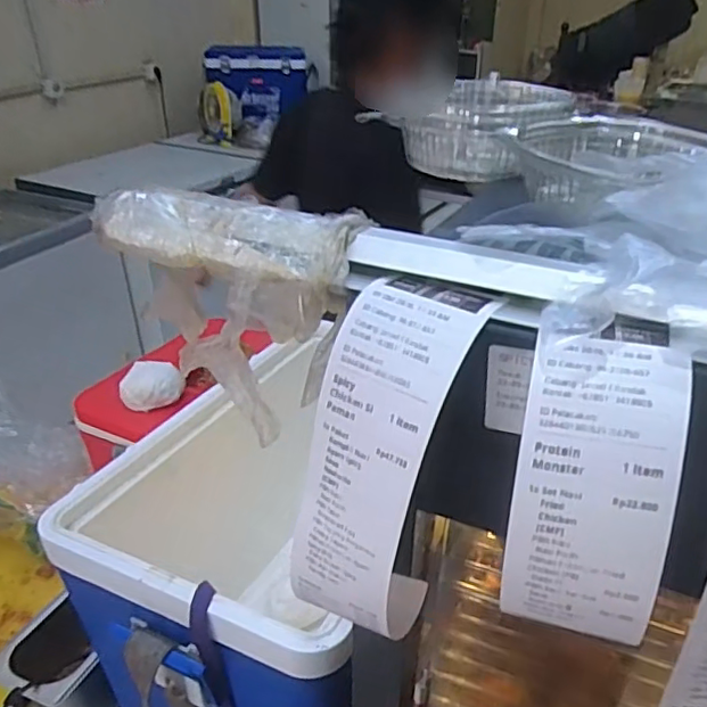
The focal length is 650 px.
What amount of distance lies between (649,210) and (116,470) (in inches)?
21.71

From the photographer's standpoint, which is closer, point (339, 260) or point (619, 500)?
point (619, 500)

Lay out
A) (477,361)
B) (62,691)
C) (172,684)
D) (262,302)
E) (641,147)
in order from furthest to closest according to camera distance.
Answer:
1. (62,691)
2. (172,684)
3. (641,147)
4. (262,302)
5. (477,361)

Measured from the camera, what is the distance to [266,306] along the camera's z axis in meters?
0.310

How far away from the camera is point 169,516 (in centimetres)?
70.3

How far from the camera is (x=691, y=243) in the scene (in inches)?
11.38

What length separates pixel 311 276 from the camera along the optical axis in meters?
0.296

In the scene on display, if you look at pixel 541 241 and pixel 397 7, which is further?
pixel 397 7

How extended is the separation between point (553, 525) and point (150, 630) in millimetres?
427

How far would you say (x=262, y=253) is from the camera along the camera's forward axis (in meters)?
0.308

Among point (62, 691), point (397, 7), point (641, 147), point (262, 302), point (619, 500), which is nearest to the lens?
point (619, 500)

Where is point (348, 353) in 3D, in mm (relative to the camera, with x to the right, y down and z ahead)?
(-2, 1, 278)

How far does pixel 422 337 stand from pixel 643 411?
0.089 m

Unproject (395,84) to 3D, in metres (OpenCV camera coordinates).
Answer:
(0.085, -0.505, 1.345)

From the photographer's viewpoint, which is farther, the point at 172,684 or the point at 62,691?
the point at 62,691

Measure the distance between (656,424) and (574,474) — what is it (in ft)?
0.109

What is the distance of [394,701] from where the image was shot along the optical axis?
1.364 feet

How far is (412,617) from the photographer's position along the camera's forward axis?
0.327 meters

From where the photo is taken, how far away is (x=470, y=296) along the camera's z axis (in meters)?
0.280

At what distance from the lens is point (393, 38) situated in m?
1.312

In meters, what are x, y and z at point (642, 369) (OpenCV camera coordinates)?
(0.106, 0.007, 0.235)

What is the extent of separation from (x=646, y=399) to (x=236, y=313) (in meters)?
0.185

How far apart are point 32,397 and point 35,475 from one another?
1.484 m
